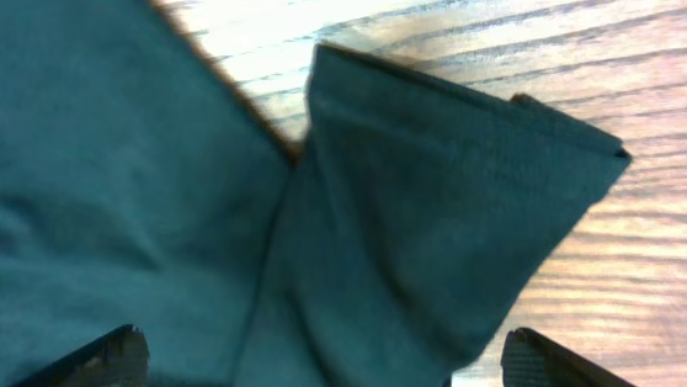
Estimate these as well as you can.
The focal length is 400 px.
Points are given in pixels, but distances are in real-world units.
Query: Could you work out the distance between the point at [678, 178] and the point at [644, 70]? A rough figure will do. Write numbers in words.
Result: Forty millimetres.
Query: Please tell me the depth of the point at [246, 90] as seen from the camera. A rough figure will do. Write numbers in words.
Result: One hundred thirty-eight millimetres.
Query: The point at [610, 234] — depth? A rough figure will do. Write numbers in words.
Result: One hundred forty-nine millimetres.
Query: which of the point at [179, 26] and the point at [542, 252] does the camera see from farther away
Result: The point at [542, 252].
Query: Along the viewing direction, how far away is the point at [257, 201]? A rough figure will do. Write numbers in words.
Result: One hundred fifty-three millimetres.
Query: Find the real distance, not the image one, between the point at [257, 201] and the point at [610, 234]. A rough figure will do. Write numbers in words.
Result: One hundred thirty-one millimetres.
